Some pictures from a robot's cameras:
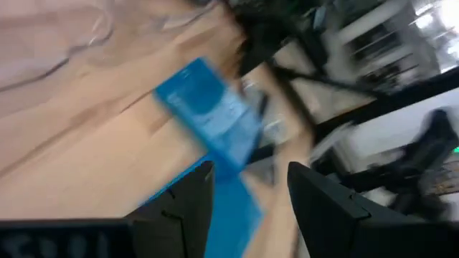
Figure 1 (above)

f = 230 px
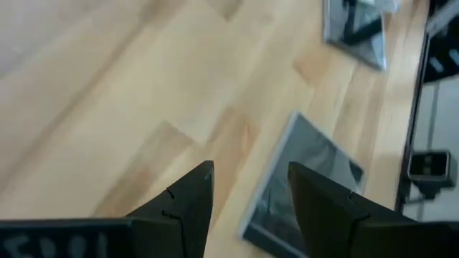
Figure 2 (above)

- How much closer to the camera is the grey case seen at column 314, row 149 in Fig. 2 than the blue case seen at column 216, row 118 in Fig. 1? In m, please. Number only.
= 0.091
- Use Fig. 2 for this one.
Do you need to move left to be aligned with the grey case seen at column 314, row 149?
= no
